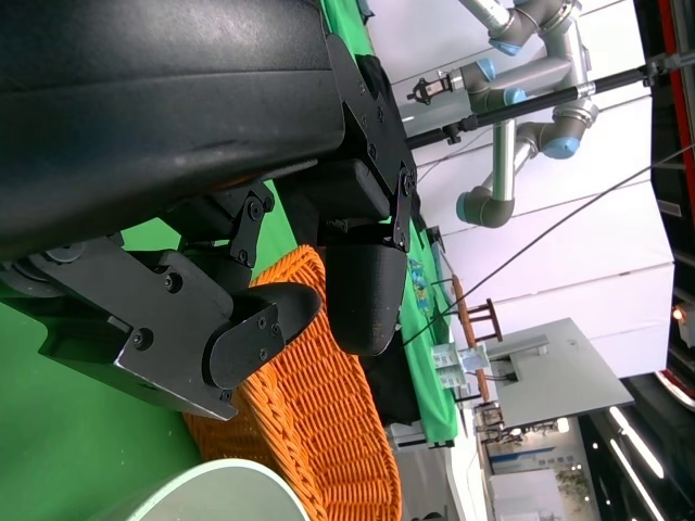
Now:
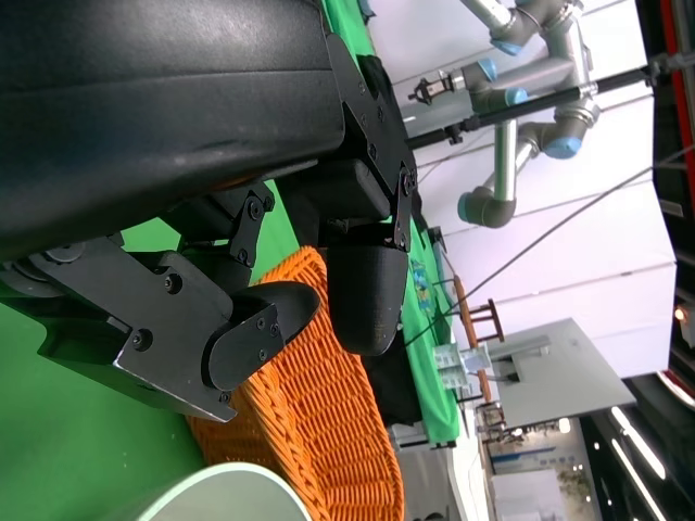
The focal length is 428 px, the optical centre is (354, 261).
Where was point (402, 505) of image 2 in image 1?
[399, 503]
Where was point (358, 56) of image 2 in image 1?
[357, 56]
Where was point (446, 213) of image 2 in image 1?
[445, 213]
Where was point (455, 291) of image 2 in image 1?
[454, 291]
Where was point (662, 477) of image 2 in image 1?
[661, 477]
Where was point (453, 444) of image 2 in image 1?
[451, 443]
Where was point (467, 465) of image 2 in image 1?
[465, 464]
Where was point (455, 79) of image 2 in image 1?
[454, 79]
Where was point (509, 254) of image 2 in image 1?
[508, 254]
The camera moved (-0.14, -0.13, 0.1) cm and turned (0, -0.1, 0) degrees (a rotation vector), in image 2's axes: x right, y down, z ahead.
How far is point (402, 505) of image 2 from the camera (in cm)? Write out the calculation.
Match in image 1: (399, 503)
Lens distortion: small
Corrected for the turn = (399, 503) rotated by (0, 0.1, 0) degrees = (400, 503)
Shift in x = 400 − 402 = -2 px, too small to triangulate
Depth ≈ 43.5 cm
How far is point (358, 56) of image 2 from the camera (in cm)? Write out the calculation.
Match in image 1: (357, 56)
Lens distortion: small
Corrected for the turn = (357, 56) rotated by (0, 0.1, 0) degrees = (358, 56)
Shift in x = 358 − 358 = 0 px, too small to triangulate
Depth ≈ 99.9 cm
